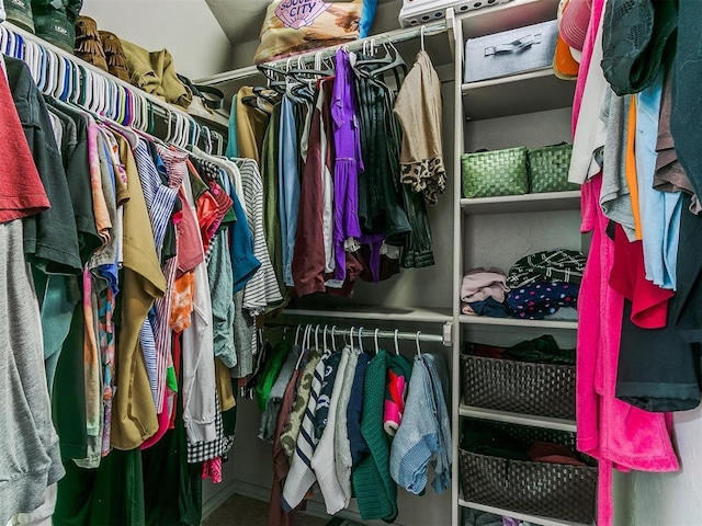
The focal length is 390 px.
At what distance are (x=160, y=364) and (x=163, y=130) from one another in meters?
0.91

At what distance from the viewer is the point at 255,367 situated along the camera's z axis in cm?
159

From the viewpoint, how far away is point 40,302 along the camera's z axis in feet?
2.56

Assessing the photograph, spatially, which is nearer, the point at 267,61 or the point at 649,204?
the point at 649,204

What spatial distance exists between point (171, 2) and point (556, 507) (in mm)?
2568

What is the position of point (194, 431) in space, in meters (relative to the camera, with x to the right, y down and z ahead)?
(-0.44, 0.47, 1.10)

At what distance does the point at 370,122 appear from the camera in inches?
55.7

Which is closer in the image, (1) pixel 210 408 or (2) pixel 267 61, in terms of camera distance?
(1) pixel 210 408

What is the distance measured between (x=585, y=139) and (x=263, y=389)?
4.41ft

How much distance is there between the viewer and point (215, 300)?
1146 mm

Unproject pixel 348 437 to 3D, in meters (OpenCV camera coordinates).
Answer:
(-0.01, 0.61, 1.38)

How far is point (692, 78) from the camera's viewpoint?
18.2 inches

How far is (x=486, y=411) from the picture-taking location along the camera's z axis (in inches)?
53.4

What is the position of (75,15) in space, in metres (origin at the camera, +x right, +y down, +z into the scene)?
(-0.79, -0.71, 1.12)

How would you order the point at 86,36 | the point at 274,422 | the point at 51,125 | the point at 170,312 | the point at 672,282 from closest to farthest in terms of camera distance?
1. the point at 672,282
2. the point at 51,125
3. the point at 170,312
4. the point at 86,36
5. the point at 274,422

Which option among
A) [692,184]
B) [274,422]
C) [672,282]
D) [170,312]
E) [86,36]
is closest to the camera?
[692,184]

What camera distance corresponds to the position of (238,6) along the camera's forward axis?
2041 millimetres

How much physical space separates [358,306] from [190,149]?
95cm

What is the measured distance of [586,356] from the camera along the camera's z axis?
0.99 m

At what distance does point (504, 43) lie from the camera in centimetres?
135

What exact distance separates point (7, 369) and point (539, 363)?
1375mm

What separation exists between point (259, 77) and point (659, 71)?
1.56 m

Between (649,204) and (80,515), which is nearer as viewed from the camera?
(649,204)
